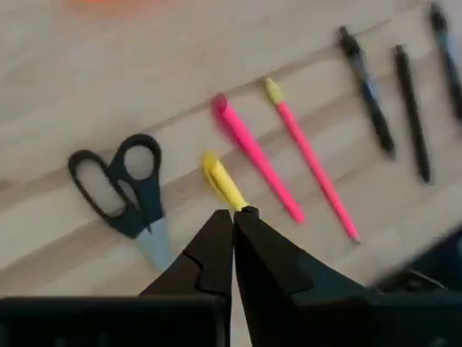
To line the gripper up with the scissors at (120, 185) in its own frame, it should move 0.069 m to the left and 0.052 m down.
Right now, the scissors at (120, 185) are 0.167 m from the gripper tips.
